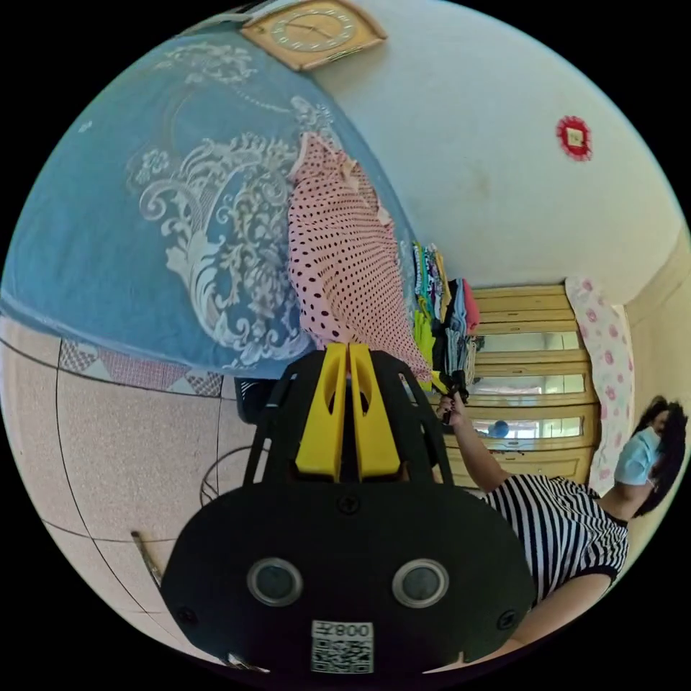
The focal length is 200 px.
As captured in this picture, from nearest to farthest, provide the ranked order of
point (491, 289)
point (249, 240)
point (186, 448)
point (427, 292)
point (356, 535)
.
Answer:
point (356, 535)
point (249, 240)
point (186, 448)
point (427, 292)
point (491, 289)

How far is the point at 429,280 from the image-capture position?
100.8cm

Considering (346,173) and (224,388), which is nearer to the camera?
(346,173)

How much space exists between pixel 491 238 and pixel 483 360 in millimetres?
1019

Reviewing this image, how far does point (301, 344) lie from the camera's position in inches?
13.38

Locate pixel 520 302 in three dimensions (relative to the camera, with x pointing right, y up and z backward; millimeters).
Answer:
(1574, 451, -1403)

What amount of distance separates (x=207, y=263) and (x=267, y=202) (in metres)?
0.162

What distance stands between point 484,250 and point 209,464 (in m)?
2.076

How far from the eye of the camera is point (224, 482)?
710 millimetres

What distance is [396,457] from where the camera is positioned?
0.064 metres

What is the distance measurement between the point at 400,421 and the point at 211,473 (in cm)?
98.3

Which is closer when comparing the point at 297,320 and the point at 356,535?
the point at 356,535

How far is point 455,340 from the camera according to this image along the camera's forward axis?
126.2cm

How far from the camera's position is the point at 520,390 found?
135.9 centimetres

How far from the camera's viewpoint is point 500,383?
147.6 centimetres

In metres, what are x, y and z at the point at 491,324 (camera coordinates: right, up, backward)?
(1.294, 0.252, -1.533)

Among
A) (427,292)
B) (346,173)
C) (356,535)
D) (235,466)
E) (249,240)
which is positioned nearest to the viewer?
(356,535)

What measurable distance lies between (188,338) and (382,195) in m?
0.907

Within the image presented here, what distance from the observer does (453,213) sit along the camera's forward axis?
0.942 metres

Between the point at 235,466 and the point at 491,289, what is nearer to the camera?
the point at 235,466

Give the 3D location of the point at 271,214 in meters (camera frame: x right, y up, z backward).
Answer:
(-0.126, 0.227, -0.276)

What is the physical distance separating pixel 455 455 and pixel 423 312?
1.322 metres

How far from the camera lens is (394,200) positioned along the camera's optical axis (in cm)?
84.7
